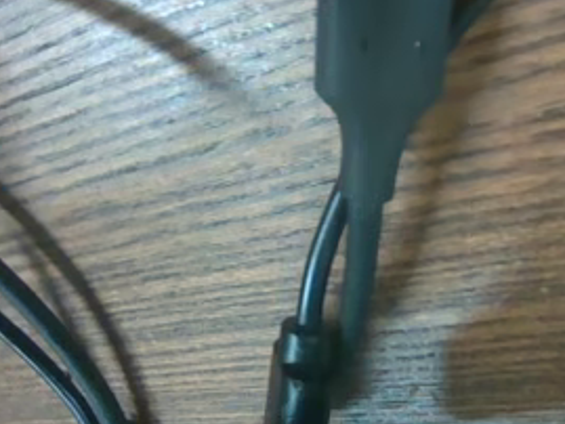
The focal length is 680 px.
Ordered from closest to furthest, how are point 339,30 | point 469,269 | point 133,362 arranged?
point 339,30, point 469,269, point 133,362

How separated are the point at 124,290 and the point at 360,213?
0.182 feet

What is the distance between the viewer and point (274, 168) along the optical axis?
9.9 centimetres

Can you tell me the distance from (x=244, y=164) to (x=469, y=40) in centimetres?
3.7

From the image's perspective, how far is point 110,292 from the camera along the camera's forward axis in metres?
0.124

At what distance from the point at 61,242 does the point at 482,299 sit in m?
0.074

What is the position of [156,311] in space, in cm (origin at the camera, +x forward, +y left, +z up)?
(12.1, 2.2, -1.8)

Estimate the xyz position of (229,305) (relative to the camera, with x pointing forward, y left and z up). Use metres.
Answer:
(0.113, 0.008, -0.015)

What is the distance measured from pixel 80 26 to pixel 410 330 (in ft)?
0.219

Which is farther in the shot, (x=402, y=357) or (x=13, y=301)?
(x=13, y=301)

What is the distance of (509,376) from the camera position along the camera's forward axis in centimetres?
9.6

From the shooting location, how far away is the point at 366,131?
76mm

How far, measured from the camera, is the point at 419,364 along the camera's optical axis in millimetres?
102

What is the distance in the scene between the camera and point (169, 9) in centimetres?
9.7

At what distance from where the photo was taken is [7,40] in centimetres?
11.1

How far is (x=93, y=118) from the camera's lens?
0.361 ft

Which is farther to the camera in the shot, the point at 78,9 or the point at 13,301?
the point at 13,301

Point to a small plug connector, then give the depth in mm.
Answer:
[297, 422], 94 mm
